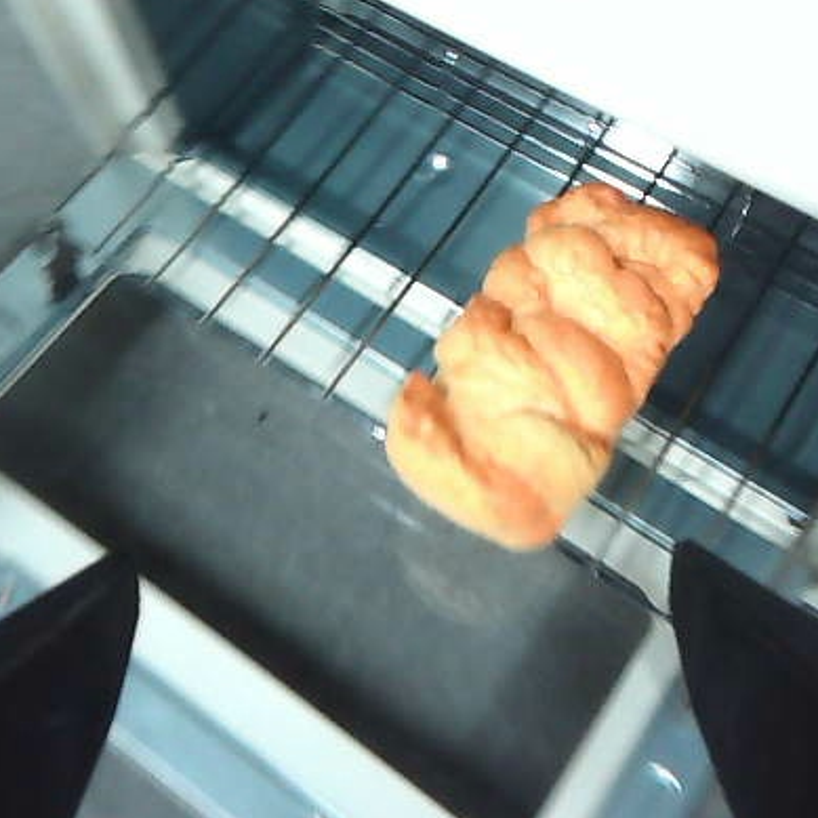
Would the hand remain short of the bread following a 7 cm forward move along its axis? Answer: Yes.
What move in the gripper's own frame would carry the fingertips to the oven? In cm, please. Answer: left: 1.5, down: 15.1, forward: 15.8
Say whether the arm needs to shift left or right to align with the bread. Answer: right
